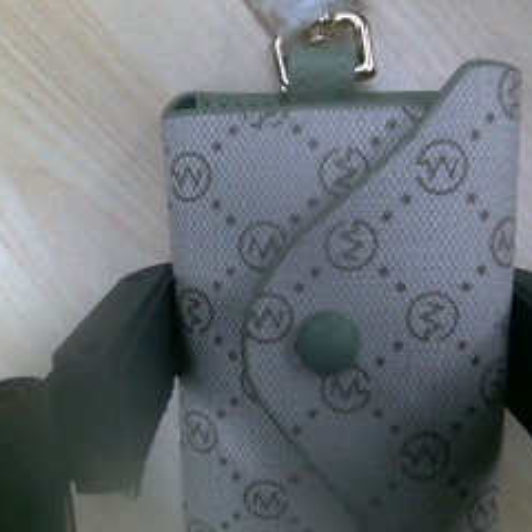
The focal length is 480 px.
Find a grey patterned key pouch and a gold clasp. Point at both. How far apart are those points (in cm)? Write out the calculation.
Grey patterned key pouch: at (340, 322), depth ~ 7.9 cm
Gold clasp: at (329, 43), depth ~ 8.5 cm
Offset in the image plane ~ 4.9 cm
Depth offset = 8.5 - 7.9 = 0.6 cm
Distance = sqrt(offset in the image plane**2 + depth offset**2) = sqrt(4.9**2 + 0.6**2) = 4.9 cm
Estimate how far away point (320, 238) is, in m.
0.08
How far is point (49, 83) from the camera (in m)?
0.11
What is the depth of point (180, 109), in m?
0.08
